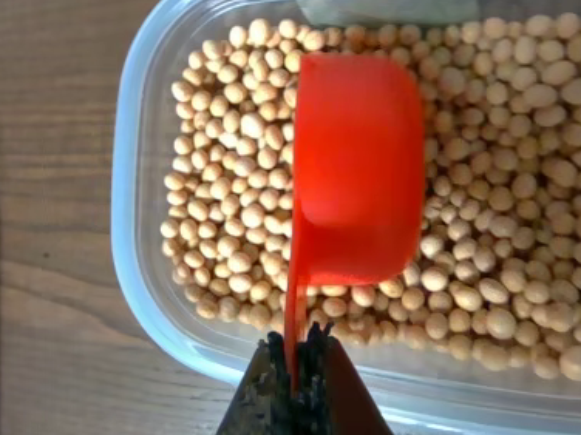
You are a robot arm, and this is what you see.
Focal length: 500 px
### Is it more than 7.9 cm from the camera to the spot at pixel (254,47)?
yep

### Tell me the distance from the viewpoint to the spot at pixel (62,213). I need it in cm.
approximately 24 cm

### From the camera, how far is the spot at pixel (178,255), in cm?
approximately 15 cm

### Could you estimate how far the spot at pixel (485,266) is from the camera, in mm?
approximately 139 mm

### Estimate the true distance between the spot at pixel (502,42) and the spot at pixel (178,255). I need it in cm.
approximately 11 cm

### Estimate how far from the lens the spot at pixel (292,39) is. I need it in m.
approximately 0.15 m

